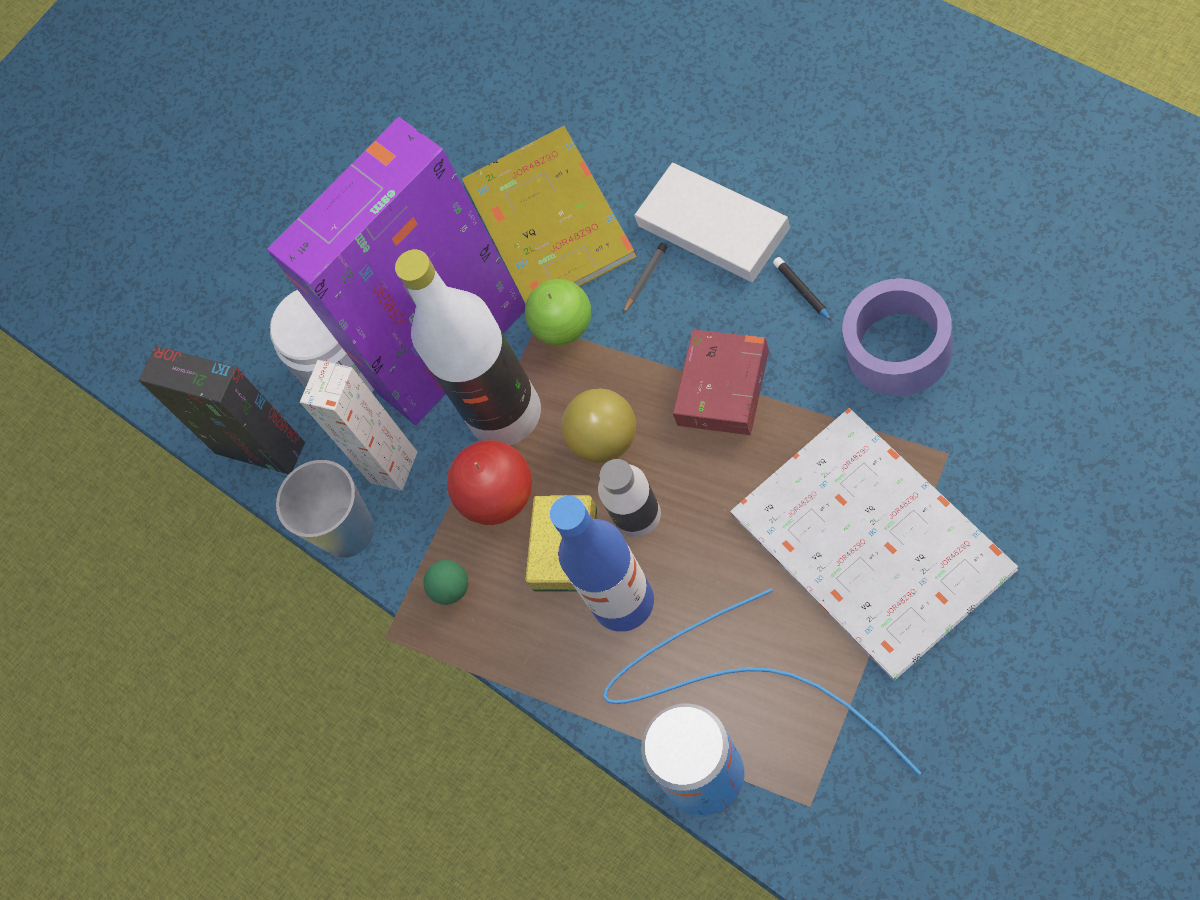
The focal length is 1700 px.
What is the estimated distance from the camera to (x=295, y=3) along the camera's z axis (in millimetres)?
1987

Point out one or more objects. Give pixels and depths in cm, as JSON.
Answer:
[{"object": "book", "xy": [873, 543], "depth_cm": 156.6}, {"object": "bottle", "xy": [468, 355], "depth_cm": 152.8}]

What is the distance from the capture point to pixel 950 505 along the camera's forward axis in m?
1.565

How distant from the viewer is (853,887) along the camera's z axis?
1.459 m

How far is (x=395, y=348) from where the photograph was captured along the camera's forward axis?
1618 millimetres

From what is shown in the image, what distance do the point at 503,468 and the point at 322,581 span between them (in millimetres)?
849

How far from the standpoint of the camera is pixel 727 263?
1708 millimetres

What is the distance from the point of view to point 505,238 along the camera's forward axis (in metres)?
1.781

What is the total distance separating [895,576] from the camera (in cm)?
154.9

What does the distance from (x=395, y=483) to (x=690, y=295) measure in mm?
351

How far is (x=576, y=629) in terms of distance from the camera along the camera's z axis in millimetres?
1604

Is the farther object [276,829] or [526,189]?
[276,829]

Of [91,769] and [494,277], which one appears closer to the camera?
[494,277]

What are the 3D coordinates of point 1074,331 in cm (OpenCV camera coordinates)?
(45.1, -11.3, 161.9)

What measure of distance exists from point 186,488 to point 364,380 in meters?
0.860

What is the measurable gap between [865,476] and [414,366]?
44.7cm

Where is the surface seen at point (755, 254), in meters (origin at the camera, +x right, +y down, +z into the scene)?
(0.155, -0.195, 1.698)

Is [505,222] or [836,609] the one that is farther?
[505,222]
